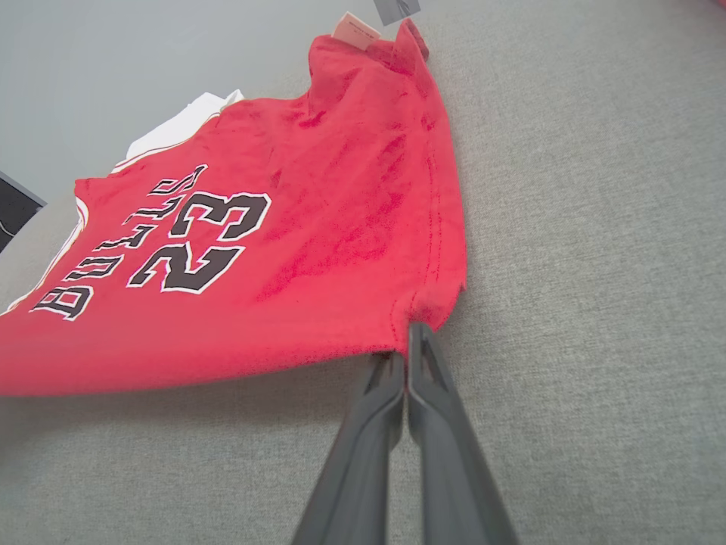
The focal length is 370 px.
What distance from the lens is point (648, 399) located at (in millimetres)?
111

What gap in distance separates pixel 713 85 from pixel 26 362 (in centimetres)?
37.6

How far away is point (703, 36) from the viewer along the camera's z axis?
7.20 inches

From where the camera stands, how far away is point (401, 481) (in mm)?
127

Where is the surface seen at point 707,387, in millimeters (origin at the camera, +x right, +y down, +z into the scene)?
(111, 37, 104)

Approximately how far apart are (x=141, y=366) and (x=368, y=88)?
201 millimetres

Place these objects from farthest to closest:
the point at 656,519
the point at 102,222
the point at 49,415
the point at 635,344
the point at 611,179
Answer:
the point at 102,222 → the point at 49,415 → the point at 611,179 → the point at 635,344 → the point at 656,519

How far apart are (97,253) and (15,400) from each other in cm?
12.6

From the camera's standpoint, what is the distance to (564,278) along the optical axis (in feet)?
0.48

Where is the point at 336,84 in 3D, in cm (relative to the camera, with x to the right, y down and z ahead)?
(-1.7, -12.6, 26.2)

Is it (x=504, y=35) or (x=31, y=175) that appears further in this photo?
(x=31, y=175)

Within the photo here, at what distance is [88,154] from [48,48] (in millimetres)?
238

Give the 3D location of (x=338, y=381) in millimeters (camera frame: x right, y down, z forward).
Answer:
(-11, 51, 170)

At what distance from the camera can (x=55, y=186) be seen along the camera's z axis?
102.7 cm

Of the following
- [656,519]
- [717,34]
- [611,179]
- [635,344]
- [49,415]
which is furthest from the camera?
[49,415]

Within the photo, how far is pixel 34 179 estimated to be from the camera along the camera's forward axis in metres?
1.01

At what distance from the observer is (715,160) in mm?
142

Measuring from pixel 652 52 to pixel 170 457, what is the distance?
335 mm

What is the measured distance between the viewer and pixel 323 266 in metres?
0.20

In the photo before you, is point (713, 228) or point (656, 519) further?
point (713, 228)

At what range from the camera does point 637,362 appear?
11.8cm

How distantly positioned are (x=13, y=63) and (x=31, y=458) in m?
0.89

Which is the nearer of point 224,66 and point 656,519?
point 656,519
